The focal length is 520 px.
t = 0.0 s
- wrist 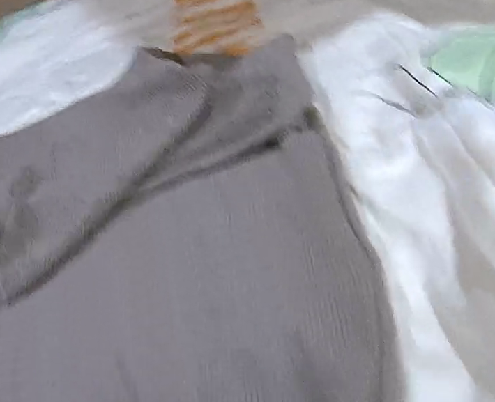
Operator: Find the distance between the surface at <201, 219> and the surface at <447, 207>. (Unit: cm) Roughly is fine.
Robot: 13 cm
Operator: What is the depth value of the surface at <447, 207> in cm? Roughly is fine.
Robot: 23 cm
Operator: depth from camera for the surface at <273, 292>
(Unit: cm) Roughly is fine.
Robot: 22 cm
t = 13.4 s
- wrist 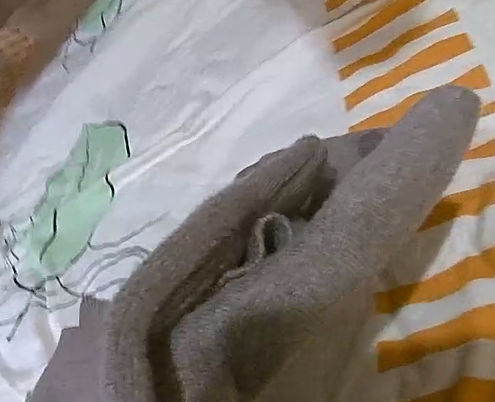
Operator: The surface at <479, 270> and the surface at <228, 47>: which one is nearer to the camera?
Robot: The surface at <479, 270>
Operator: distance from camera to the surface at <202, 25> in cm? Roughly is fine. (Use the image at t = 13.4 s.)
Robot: 55 cm
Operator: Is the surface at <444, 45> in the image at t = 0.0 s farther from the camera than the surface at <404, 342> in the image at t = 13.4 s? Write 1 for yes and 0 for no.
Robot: 1
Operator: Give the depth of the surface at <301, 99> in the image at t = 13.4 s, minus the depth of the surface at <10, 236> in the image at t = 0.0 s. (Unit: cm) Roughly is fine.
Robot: 5 cm
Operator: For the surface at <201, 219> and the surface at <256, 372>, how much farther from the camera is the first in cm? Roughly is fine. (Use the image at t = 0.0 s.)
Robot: 9 cm
